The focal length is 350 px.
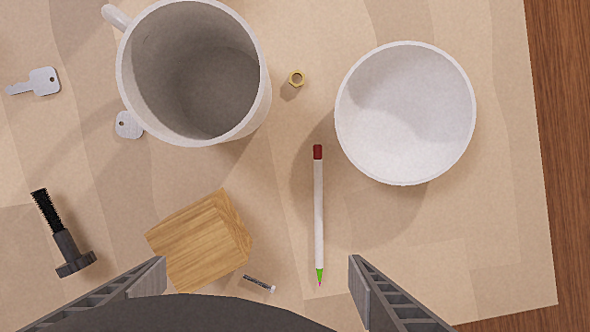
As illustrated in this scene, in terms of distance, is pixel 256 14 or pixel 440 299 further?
pixel 440 299

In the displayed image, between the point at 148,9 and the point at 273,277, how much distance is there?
22.8cm

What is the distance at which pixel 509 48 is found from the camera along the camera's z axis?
11.77 inches

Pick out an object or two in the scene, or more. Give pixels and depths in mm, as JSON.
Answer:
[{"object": "bolt", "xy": [260, 283], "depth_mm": 309}, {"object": "key", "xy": [128, 126], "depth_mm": 292}, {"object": "bowl", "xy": [405, 112], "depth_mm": 298}, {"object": "cube", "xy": [201, 242], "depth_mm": 252}, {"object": "mug", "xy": [191, 72], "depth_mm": 288}, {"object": "nut", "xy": [300, 74], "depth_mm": 289}]

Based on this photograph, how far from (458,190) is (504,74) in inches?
4.17

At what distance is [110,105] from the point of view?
11.53 inches

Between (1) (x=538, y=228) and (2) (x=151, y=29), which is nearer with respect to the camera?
(2) (x=151, y=29)

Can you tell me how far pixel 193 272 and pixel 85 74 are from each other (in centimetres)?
18.4

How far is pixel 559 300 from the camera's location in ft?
3.683

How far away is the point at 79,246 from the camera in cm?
30.4

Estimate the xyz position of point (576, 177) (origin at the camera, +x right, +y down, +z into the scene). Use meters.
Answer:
(0.863, 0.035, 1.083)

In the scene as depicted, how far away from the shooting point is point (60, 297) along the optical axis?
30.8 cm

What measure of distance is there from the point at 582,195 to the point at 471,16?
1105 mm

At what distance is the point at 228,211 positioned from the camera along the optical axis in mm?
279

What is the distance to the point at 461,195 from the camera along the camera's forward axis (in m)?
0.311

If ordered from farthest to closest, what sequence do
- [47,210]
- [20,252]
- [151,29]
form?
[20,252] → [47,210] → [151,29]

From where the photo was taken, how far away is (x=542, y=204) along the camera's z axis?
0.314m

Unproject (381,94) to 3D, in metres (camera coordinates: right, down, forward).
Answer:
(0.072, -0.060, 0.295)
